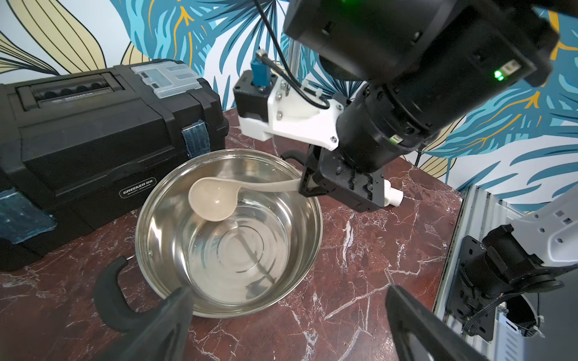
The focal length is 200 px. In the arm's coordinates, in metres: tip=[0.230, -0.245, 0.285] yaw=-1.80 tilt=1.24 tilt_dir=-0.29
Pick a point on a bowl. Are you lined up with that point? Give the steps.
Bowl: at (241, 260)
Where the gripper would land if it went straight down: (258, 357)
Error right in the picture: about -0.044 m
Error up in the picture: about 0.131 m
Picture right, in the arm's axes = (cos(yaw), sin(yaw)) = (cos(-1.80), sin(-1.80)) = (-0.227, -0.974)
Picture up, in the arm's axes = (-sin(yaw), cos(yaw)) = (0.974, -0.227)
Move = error right * picture right + error up * picture up = -0.044 * (-0.227, -0.974) + 0.131 * (0.974, -0.227) = (0.138, 0.013) m
Goal = tip + move = (0.230, -0.245) + (0.138, 0.013) = (0.368, -0.232) m
Length of the move = sqrt(0.138^2 + 0.013^2) = 0.139 m
Lined up (within 0.02 m)? 0.139 >= 0.02, so no
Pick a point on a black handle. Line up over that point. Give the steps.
Black handle: at (119, 317)
Where the gripper would land if it went straight down: (258, 357)
Error right in the picture: about -0.145 m
Error up in the picture: about 0.018 m
Picture right, in the arm's axes = (cos(yaw), sin(yaw)) = (cos(-1.80), sin(-1.80)) = (-0.227, -0.974)
Picture up, in the arm's axes = (-sin(yaw), cos(yaw)) = (0.974, -0.227)
Move = error right * picture right + error up * picture up = -0.145 * (-0.227, -0.974) + 0.018 * (0.974, -0.227) = (0.050, 0.137) m
Goal = tip + move = (0.230, -0.245) + (0.050, 0.137) = (0.280, -0.108) m
Length of the move = sqrt(0.050^2 + 0.137^2) = 0.146 m
Lined up before the move (within 0.02 m)? 0.146 >= 0.02, so no
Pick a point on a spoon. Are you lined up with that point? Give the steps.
Spoon: at (213, 193)
Where the gripper would land if it went straight down: (258, 357)
Error right in the picture: about -0.108 m
Error up in the picture: about 0.216 m
Picture right, in the arm's axes = (cos(yaw), sin(yaw)) = (cos(-1.80), sin(-1.80)) = (-0.227, -0.974)
Picture up, in the arm's axes = (-sin(yaw), cos(yaw)) = (0.974, -0.227)
Move = error right * picture right + error up * picture up = -0.108 * (-0.227, -0.974) + 0.216 * (0.974, -0.227) = (0.235, 0.056) m
Goal = tip + move = (0.230, -0.245) + (0.235, 0.056) = (0.465, -0.189) m
Length of the move = sqrt(0.235^2 + 0.056^2) = 0.242 m
Lined up (within 0.02 m)? 0.242 >= 0.02, so no
